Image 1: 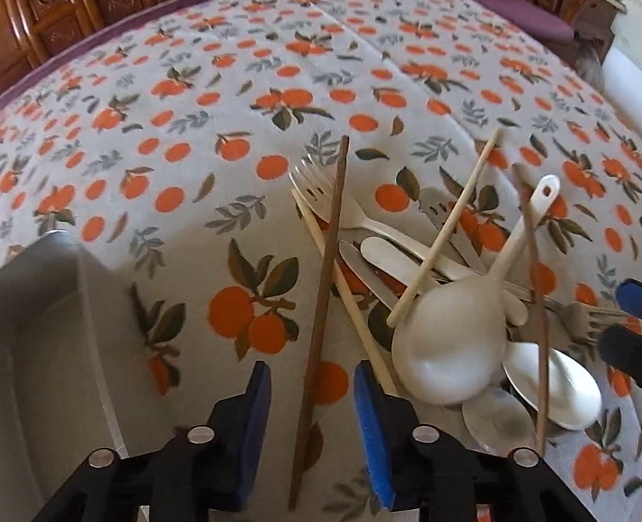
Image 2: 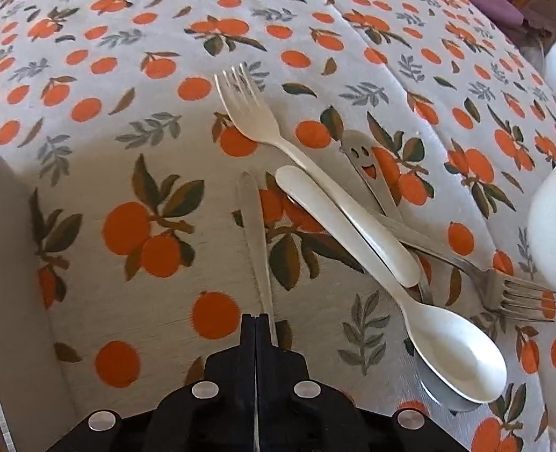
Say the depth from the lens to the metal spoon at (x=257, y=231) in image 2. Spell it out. One hundred fifty-seven millimetres
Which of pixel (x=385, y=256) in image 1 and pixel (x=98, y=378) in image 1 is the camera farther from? Pixel (x=385, y=256) in image 1
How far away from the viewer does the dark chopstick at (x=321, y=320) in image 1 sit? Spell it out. One hundred sixty-five millimetres
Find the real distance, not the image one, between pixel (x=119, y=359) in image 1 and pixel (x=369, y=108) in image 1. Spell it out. Two hundred thirty-six millimetres
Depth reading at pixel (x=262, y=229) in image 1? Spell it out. One hundred ninety-one millimetres
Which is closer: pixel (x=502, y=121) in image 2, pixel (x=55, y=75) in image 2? Pixel (x=55, y=75) in image 2
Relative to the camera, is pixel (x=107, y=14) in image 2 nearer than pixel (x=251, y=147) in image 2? Nope
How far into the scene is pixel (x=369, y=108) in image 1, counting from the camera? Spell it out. Two hundred forty-two millimetres
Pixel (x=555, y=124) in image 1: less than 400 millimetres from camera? Yep
